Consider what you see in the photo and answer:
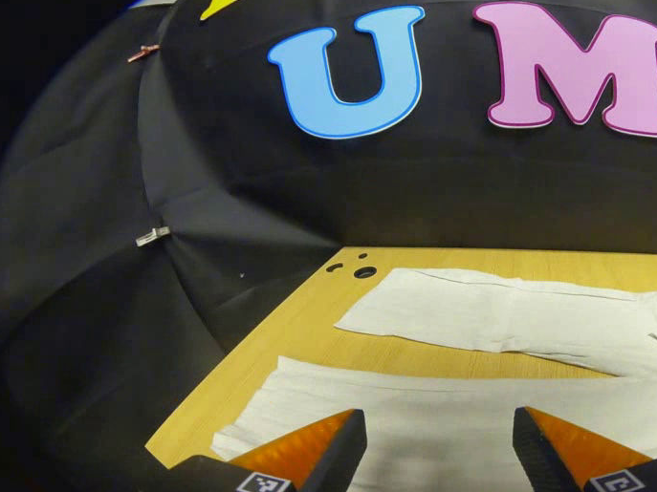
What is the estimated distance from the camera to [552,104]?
1.189 feet

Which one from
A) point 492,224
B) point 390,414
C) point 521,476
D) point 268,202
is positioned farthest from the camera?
point 268,202

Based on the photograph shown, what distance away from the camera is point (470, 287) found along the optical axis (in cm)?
52.6

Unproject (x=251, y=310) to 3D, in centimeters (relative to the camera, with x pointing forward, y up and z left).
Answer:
(93.6, -21.9, 25.5)

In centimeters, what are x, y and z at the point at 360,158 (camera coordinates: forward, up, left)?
(62.6, 21.1, -5.6)

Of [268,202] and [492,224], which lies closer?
[492,224]

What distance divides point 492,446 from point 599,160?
1.806 ft

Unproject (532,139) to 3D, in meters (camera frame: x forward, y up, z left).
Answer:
(0.420, 0.229, -0.332)

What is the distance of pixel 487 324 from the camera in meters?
0.417

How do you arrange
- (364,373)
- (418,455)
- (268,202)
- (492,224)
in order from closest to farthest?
(418,455) < (364,373) < (492,224) < (268,202)

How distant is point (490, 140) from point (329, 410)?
560 mm

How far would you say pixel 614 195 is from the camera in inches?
14.92

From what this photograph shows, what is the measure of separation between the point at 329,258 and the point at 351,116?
468 mm

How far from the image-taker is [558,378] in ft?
0.859

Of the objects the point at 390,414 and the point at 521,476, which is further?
the point at 390,414

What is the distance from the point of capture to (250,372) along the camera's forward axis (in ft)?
1.601

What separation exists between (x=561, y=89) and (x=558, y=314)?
441mm

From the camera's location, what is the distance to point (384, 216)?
2.311 feet

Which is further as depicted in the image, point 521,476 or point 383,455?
point 383,455

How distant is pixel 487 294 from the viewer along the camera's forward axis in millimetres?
486

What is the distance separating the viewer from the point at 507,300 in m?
0.453

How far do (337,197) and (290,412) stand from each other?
52.9 centimetres

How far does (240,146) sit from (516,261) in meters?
0.747
